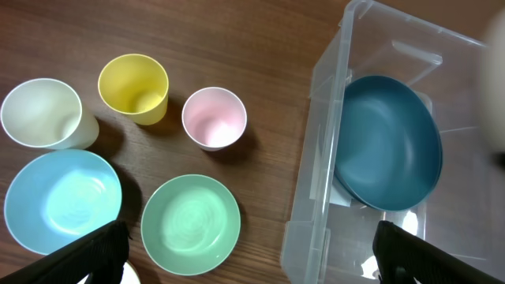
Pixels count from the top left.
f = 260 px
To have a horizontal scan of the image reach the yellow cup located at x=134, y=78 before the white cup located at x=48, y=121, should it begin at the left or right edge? right
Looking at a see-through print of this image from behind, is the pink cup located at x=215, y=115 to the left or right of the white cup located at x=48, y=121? left
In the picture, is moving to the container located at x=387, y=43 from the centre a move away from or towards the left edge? away from
